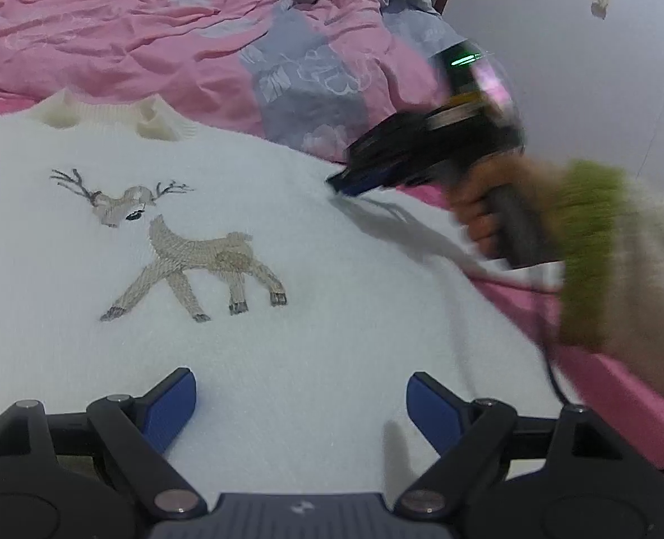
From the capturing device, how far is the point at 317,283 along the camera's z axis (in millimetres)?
239

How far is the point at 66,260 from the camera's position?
17.7cm

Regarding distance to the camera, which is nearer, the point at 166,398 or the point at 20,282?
the point at 166,398

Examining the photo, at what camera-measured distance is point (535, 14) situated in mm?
1401

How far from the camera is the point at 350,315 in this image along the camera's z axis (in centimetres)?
22.0

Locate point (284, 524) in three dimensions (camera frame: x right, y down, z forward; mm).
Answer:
(-7, 38, 54)

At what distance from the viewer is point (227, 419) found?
13.7 centimetres

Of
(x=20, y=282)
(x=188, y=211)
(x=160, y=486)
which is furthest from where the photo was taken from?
(x=188, y=211)

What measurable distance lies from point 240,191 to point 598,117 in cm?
150.3

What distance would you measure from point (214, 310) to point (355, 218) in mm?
182

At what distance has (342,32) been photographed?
0.540 metres

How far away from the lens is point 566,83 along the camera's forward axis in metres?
1.335

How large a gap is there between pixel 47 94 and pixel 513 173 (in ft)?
1.641

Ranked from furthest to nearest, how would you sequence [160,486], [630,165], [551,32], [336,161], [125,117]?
[551,32], [630,165], [336,161], [125,117], [160,486]

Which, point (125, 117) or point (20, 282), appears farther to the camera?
point (125, 117)

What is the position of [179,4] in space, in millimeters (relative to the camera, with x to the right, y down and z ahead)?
(-248, -454, 573)

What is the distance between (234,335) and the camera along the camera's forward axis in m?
0.178

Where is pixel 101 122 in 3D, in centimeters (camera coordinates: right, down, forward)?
(-22.2, -14.6, 34.5)

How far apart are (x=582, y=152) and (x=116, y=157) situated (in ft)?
5.064

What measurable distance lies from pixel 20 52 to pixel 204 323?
0.509m

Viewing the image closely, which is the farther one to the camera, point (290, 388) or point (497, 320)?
point (497, 320)

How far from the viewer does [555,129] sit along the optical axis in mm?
1396
